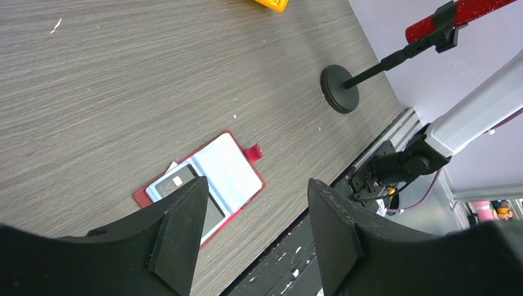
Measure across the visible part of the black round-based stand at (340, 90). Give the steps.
Actual span ~ 10.7 cm
Edges: (328, 66), (350, 111)
Span in the image = sqrt((350 - 328)**2 + (111 - 66)**2) = 50 px
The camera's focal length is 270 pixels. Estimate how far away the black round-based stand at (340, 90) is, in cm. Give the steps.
Distance from the camera = focal length * actual span / span in the image = 270 * 10.7 / 50 = 57.8 cm
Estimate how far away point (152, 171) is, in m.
0.323
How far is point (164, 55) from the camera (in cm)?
36.8
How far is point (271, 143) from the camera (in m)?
0.439
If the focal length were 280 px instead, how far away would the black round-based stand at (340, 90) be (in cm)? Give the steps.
Distance from the camera = focal length * actual span / span in the image = 280 * 10.7 / 50 = 59.9 cm
